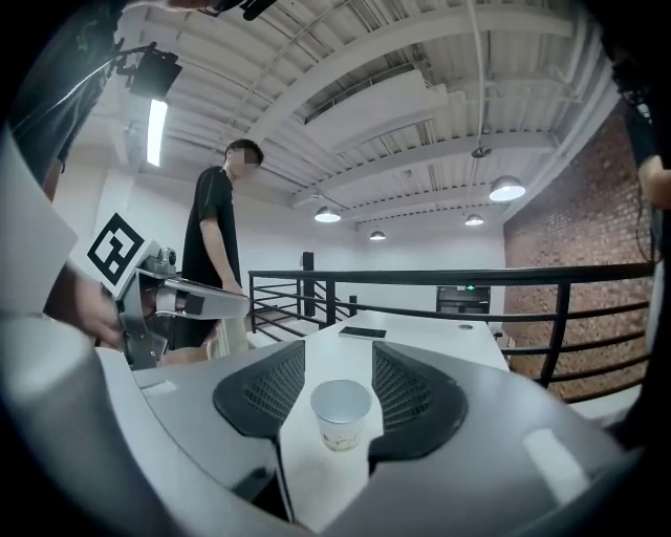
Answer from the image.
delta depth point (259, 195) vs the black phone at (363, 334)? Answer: 9.4 ft
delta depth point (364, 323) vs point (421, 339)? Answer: 0.6 ft
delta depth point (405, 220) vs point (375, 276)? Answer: 15.6 ft
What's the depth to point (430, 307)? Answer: 16.6 ft
